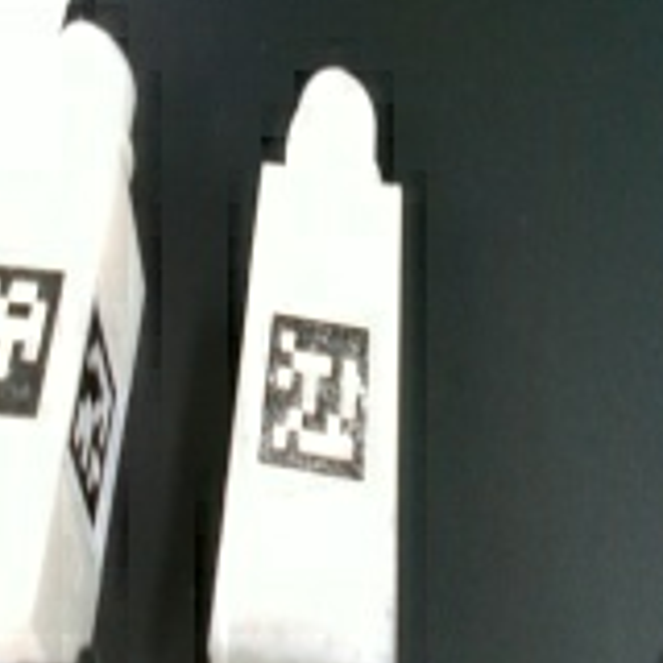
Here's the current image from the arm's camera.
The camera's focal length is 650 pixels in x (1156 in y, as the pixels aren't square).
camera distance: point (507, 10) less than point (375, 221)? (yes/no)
No.
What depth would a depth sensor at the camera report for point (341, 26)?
Around 19.9 cm.
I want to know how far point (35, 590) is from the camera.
Around 10.5 cm.
